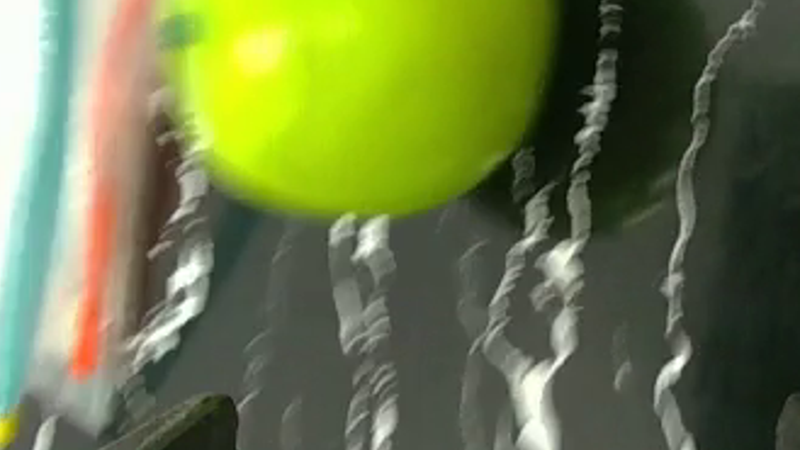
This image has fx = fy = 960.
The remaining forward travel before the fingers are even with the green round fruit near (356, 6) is 6 centimeters.
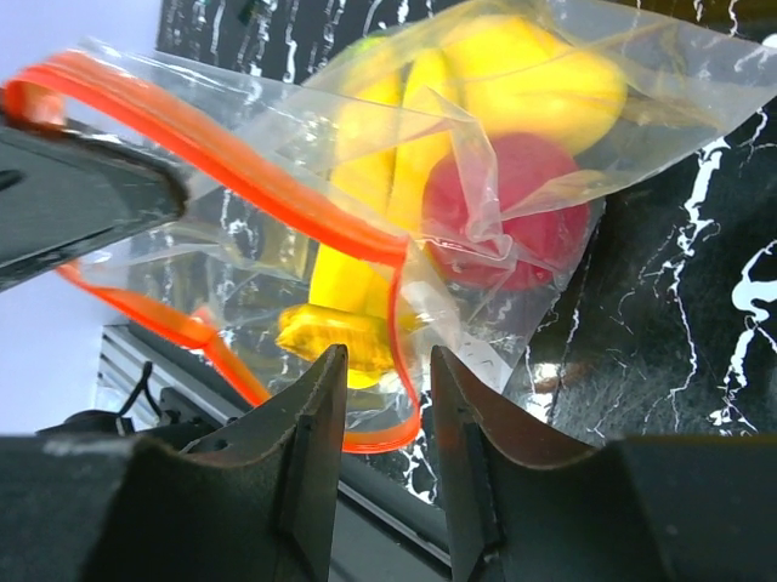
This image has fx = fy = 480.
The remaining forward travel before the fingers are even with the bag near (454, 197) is 8 centimeters.
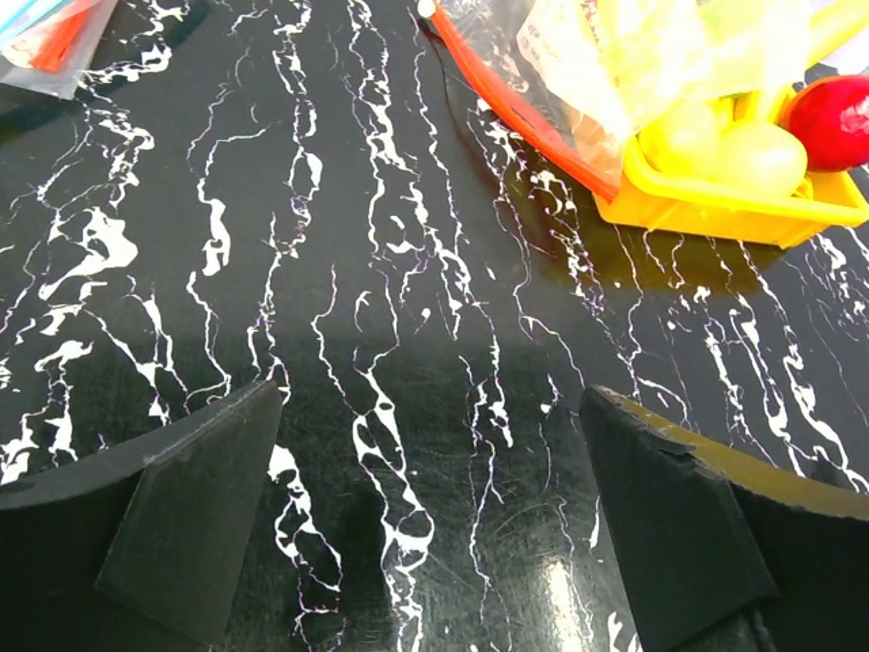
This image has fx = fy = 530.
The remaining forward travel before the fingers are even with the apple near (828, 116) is 31 centimeters.
